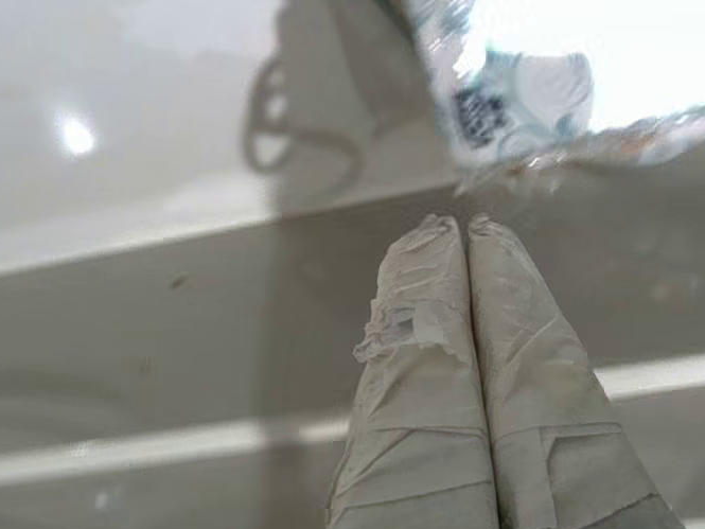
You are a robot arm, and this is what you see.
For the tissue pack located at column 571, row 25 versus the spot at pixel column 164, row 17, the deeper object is the spot at pixel column 164, row 17.
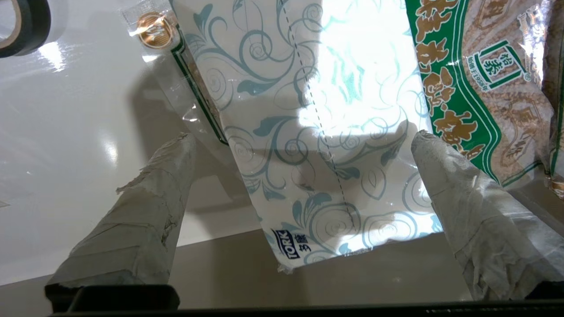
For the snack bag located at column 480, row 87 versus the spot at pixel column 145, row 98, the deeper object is the spot at pixel column 145, row 98.
